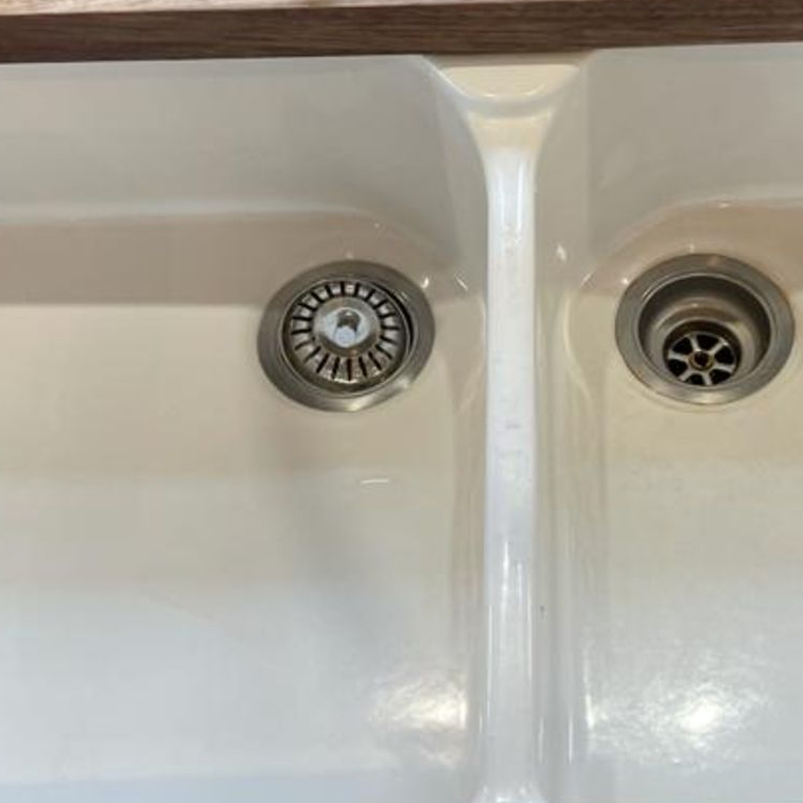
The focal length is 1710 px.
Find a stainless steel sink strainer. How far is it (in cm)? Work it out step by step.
Pixel: (344, 334)
Opposite edges: (259, 355), (432, 316)
Size in the image = √((432 - 259)² + (355 - 316)²) = 177 px
True size ≈ 10.4 cm
Depth = focal length × true size / size in the image = 1710 × 10.4 / 177 = 100.5 cm
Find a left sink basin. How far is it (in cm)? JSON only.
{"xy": [98, 469], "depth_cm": 96.6}
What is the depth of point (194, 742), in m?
0.90
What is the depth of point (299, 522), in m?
0.95
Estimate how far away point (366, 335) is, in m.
1.00
